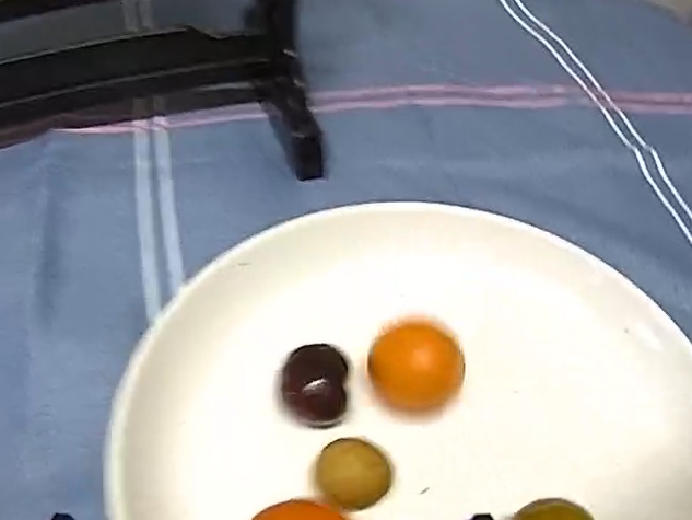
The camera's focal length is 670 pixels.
Would the NumPy slice img[:, img.shape[1] // 2:] include the part of the white plate seen at (x=543, y=312)?
Answer:
yes
Which border of the frame, left or right, lies furthest from the white plate seen at (x=543, y=312)?
Answer:
left
